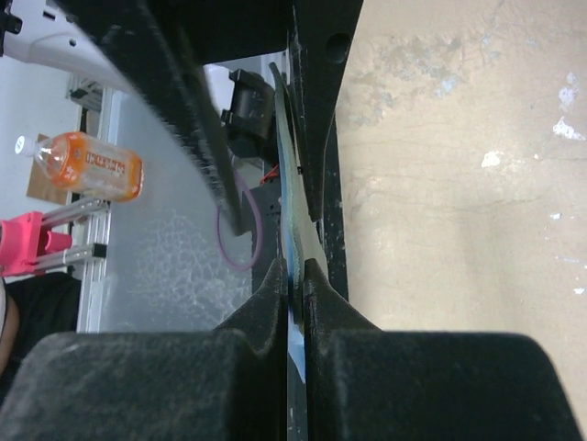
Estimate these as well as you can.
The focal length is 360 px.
[INFO] point (35,125) depth: 96.7 inches
[INFO] point (526,90) depth from viewpoint: 15.0 inches
[INFO] estimated 3D distance, point (45,118) to point (148,307): 101.0 inches
